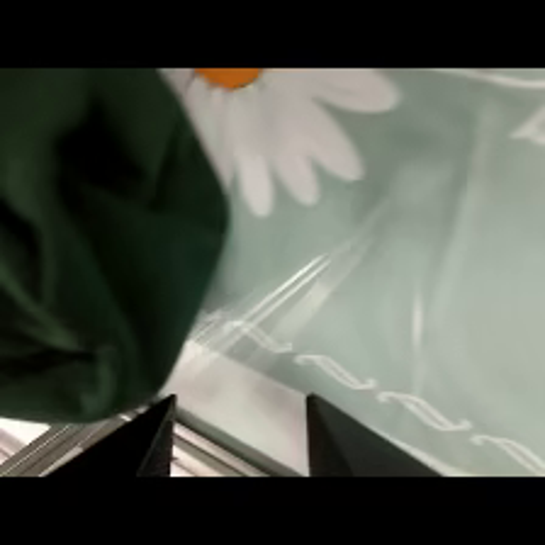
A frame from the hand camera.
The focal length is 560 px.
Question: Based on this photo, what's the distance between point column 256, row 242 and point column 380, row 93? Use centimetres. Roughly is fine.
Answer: 8 cm

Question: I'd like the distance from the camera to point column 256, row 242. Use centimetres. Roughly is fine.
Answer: 22 cm

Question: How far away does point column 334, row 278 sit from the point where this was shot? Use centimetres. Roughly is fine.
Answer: 21 cm

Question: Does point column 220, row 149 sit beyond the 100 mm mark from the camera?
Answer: Yep

